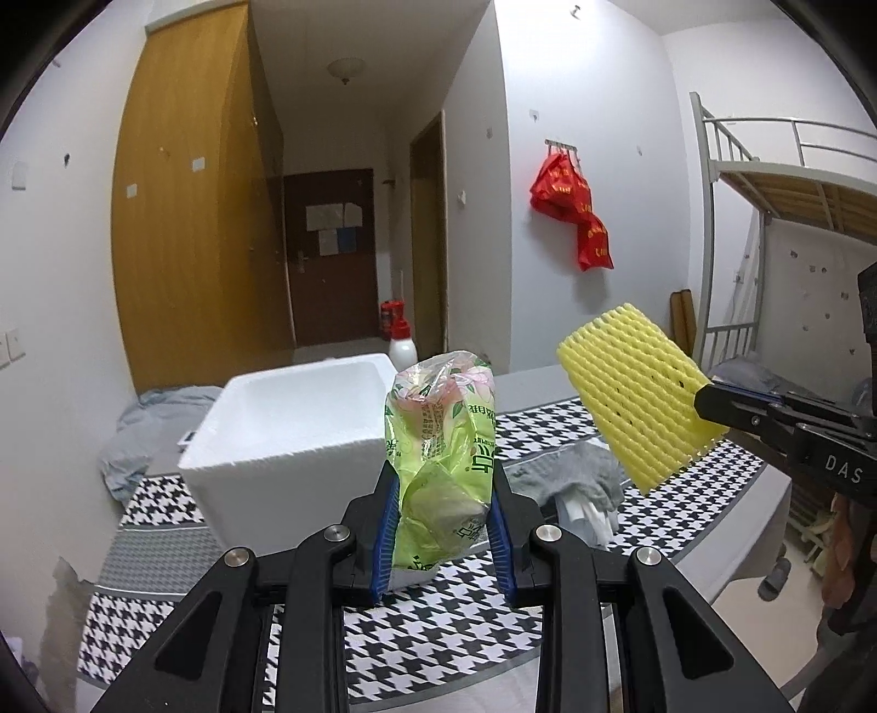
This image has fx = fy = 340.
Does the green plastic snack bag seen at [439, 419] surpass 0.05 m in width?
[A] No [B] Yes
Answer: A
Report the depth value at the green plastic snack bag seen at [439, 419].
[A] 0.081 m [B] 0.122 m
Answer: B
